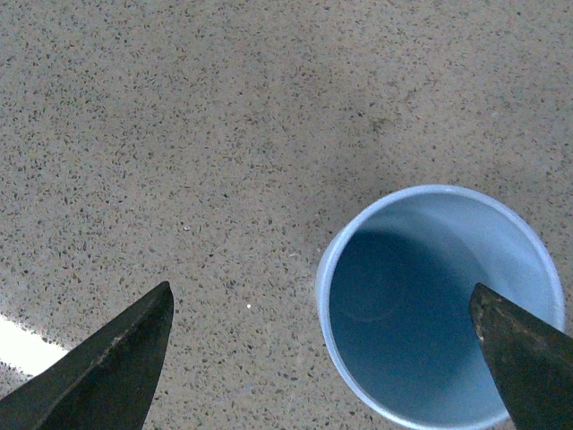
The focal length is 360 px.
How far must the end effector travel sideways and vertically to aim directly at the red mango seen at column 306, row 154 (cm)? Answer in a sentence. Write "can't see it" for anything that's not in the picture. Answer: can't see it
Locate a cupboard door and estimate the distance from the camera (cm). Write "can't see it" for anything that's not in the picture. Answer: can't see it
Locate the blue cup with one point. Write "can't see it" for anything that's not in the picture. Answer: column 501, row 233
